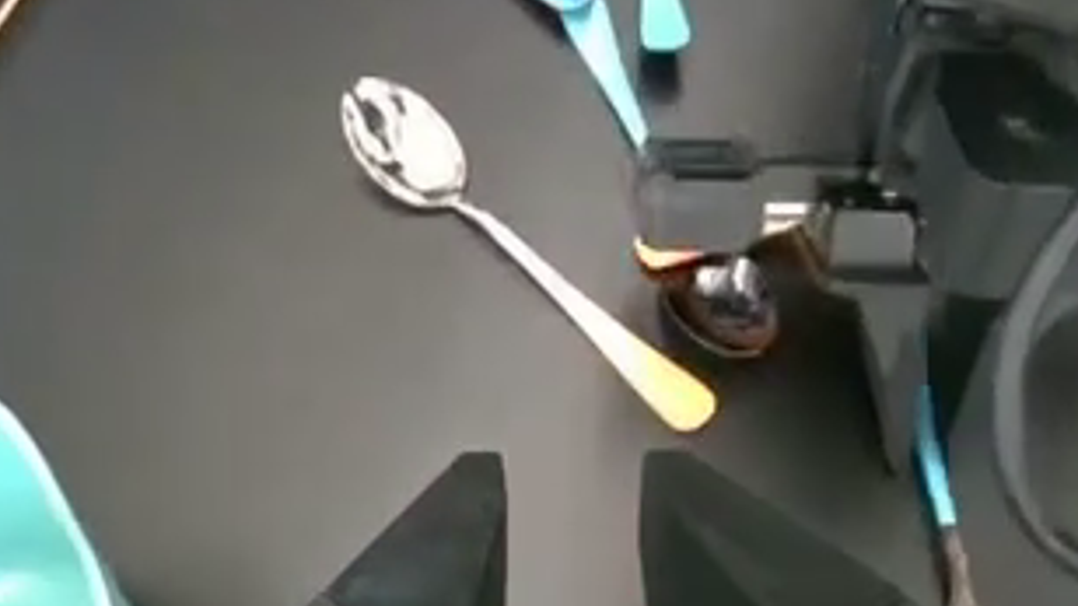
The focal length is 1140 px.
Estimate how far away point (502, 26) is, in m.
0.445
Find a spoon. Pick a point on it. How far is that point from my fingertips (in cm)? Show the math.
Where the fingertips would meet: at (566, 496), depth ≈ 11.0 cm
Spoon: at (400, 134), depth ≈ 40.8 cm
Ahead = object depth - fingertip depth = 40.8 - 11.0 = 29.8 cm
Right of the fingertips ≈ -3.2 cm
Down from the fingertips ≈ -7.7 cm
Straight-line distance = √(ahead² + right² + down²) = √(29.8² + (-3.2)² + (-7.7)²) = 30.9 cm
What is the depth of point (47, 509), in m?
0.305
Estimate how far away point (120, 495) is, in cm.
36.9
